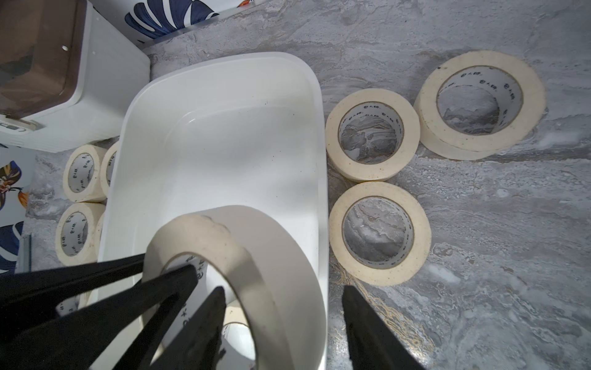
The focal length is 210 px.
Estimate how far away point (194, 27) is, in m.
0.462
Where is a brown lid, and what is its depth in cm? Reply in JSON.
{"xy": [42, 26], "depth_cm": 30.7}
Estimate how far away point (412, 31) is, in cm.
31.6
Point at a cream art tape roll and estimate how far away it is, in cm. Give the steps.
Location: (493, 71)
Edge pixels: (459, 55), (497, 151)
Size in pixels = √((497 − 459)² + (151 − 55)²) = 103 px
Actual size ≈ 11.9 cm
Distance = focal length × actual size / size in pixels = 210 × 11.9 / 103 = 24.3 cm
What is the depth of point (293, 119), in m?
0.345
